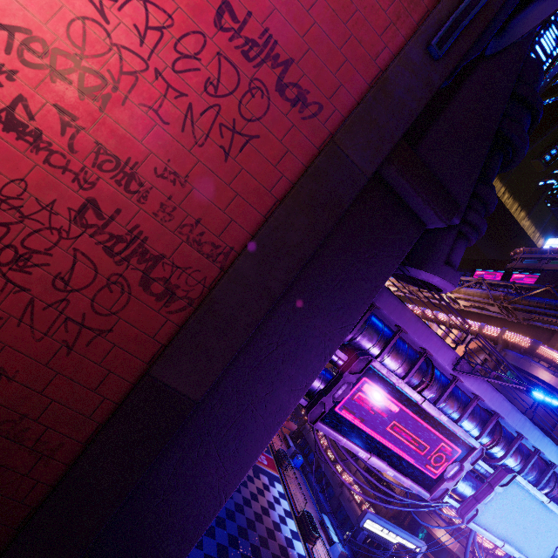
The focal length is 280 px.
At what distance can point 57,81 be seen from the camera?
16.3 ft

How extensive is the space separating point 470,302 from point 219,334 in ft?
86.9

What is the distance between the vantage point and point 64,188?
16.9ft

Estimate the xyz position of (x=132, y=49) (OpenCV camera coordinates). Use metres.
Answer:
(-2.75, -4.30, 5.22)

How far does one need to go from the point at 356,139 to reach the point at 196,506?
9.99 m

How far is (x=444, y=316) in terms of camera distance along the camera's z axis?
28875 millimetres

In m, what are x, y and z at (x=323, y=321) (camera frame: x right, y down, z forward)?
(1.26, 1.18, 7.81)

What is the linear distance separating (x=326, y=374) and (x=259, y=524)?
17.3 meters

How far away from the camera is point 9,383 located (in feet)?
17.2

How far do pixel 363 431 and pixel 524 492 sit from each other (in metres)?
8.89

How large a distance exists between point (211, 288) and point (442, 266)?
7873 millimetres

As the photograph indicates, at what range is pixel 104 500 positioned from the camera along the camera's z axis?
5.59 metres

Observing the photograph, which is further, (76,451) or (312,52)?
(312,52)

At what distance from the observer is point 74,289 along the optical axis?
536 cm

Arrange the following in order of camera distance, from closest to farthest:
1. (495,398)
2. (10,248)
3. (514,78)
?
(10,248) → (514,78) → (495,398)

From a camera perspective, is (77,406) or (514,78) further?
(514,78)

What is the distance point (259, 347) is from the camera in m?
7.38

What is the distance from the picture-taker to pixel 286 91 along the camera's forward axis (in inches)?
238

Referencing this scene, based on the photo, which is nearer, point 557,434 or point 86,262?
point 86,262

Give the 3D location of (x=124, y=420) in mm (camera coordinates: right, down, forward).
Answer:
(-3077, 2817, 5547)

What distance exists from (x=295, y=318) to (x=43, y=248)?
5.62 metres

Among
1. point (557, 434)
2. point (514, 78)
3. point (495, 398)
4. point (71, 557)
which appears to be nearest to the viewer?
point (71, 557)

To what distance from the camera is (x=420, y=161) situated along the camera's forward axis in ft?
25.6
